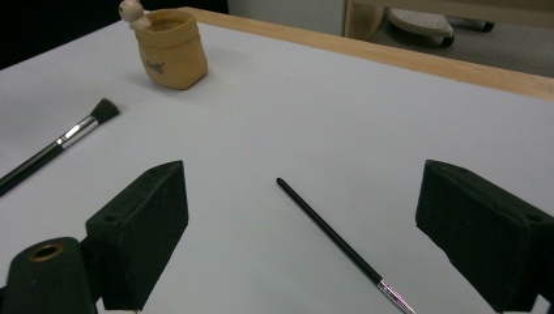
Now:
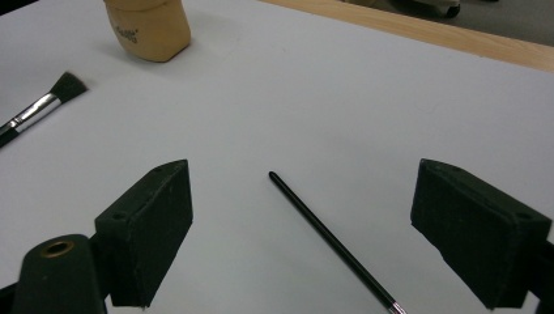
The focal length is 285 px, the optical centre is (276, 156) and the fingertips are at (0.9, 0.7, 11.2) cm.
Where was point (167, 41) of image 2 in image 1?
[188, 72]
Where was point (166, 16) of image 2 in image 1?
[188, 51]
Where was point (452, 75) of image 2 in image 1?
[435, 97]
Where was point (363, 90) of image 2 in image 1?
[359, 111]
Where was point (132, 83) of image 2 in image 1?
[157, 107]
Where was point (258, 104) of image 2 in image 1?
[266, 123]
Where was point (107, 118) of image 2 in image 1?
[138, 136]
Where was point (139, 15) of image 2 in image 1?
[166, 51]
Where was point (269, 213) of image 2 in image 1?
[277, 213]
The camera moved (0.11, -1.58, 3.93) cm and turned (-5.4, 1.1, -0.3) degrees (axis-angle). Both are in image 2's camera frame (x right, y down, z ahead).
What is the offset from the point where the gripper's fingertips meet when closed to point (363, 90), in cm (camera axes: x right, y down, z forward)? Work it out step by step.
Same point in image 1: (359, 111)
Lens distortion: small
Without the rotation = (359, 111) rotated by (5.4, -1.1, 0.3) degrees = (355, 84)
Shift in x = 355 − 363 = -8 px, too small to triangulate
Depth ≈ 27.1 cm
Right of the camera = (x − centre x) × depth ÷ focal length = (363 − 276) × 27.1 ÷ 285 = 8.3 cm
Down from the camera = (y − centre y) × depth ÷ focal length = (90 − 156) × 27.1 ÷ 285 = -6.3 cm
From the fingertips = (right, down, depth) − fingertips = (8.3, -6.3, 27.1) − (0.9, 0.7, 11.2) = (7.4, -7.0, 15.9) cm
If I closed now, would that point be between the fingertips? no
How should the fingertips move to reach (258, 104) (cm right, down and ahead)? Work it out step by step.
Same point in image 1: (266, 123)
Lens distortion: small
Without the rotation = (266, 123) rotated by (5.4, -1.1, 0.3) degrees = (261, 95)
Shift in y = 95 − 104 = -9 px, too small to triangulate
Depth ≈ 26.6 cm
Right of the camera = (x − centre x) × depth ÷ focal length = (258 − 276) × 26.6 ÷ 285 = -1.7 cm
Down from the camera = (y − centre y) × depth ÷ focal length = (104 − 156) × 26.6 ÷ 285 = -4.9 cm
From the fingertips = (right, down, depth) − fingertips = (-1.7, -4.9, 26.6) − (0.9, 0.7, 11.2) = (-2.6, -5.6, 15.4) cm
If I closed now, would that point be between the fingertips? no
